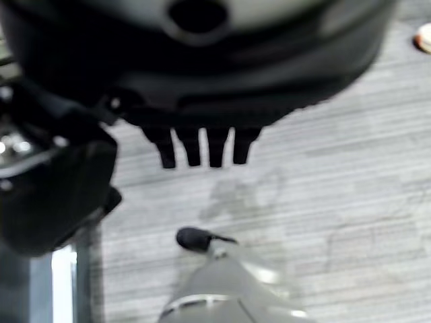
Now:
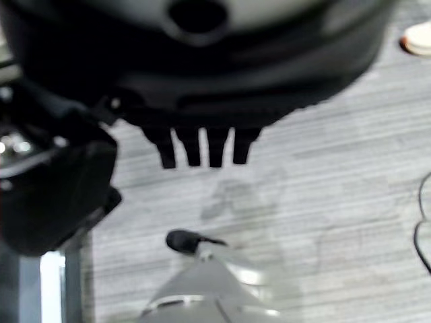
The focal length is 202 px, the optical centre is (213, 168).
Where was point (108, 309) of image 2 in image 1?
[118, 307]
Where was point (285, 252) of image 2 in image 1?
[297, 250]
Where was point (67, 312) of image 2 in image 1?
[78, 309]
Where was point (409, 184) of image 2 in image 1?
[422, 183]
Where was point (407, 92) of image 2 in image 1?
[421, 90]
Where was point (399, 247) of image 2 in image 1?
[412, 247]
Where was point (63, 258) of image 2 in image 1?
[75, 253]
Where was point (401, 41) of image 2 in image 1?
[415, 39]
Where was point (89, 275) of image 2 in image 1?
[98, 272]
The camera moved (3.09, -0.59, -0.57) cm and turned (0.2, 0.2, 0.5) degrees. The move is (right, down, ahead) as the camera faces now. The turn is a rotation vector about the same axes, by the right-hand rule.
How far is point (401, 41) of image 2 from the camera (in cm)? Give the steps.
Same point in image 1: (415, 39)
Lens distortion: too large to triangulate
Depth by eye ~ 61.6 cm
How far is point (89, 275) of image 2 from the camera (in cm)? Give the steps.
Same point in image 1: (98, 272)
Lens distortion: small
Without the rotation = (98, 272) rotated by (-0.2, -0.2, -0.5) degrees = (98, 274)
Parallax in x = 98 - 89 = 9 px, too small to triangulate
Depth by eye ~ 56.4 cm
